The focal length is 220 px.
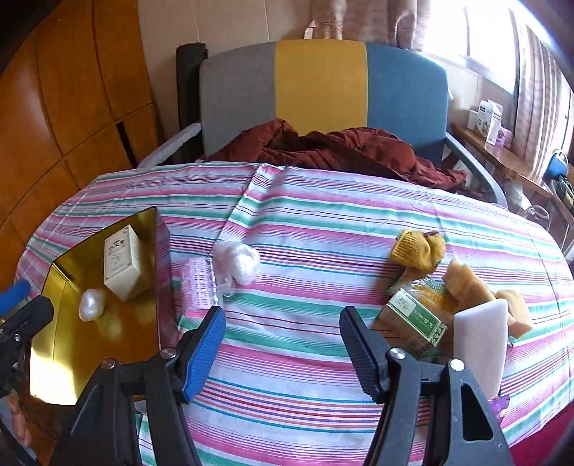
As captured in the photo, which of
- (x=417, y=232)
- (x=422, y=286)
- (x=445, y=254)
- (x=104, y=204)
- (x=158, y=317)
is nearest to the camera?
(x=158, y=317)

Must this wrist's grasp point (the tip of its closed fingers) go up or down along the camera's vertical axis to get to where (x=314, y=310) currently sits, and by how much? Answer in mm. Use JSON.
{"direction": "down", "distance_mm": 29}

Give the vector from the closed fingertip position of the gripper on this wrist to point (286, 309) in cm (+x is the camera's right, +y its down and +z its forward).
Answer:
(0.4, 2.7, 10.3)

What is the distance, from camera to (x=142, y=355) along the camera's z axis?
19.9 centimetres

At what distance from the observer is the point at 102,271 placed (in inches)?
11.36

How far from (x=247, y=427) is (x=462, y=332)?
20.0 cm

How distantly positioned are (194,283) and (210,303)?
2.8 cm

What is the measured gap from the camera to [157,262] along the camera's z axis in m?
0.221

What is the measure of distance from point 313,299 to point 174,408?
205mm

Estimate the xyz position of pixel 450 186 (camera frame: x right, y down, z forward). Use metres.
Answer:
(0.447, -0.168, 0.441)

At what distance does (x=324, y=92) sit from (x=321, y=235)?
2.415ft

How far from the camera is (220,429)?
0.147 meters

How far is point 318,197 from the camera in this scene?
0.363 meters

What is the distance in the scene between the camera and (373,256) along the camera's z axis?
27.5 centimetres

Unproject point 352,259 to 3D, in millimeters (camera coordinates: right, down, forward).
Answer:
(90, 13, 274)

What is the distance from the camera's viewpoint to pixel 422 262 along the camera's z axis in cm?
22.1

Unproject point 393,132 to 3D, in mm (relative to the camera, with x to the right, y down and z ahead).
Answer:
(454, -481, 728)

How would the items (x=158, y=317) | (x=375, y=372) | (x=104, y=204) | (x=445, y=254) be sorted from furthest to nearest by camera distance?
(x=104, y=204) > (x=445, y=254) > (x=158, y=317) > (x=375, y=372)

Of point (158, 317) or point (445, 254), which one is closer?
point (158, 317)

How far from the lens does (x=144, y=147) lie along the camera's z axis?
1053 mm

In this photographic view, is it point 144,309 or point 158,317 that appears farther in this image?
point 144,309

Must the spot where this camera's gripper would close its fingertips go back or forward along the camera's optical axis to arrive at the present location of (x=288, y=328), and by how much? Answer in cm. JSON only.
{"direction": "forward", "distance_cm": 8.8}

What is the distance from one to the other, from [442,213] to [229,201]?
39.2cm

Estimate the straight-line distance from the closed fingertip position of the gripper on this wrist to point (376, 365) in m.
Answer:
0.071

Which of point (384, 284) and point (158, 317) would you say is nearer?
point (158, 317)

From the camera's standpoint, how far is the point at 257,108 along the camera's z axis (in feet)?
2.631

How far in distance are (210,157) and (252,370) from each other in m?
0.580
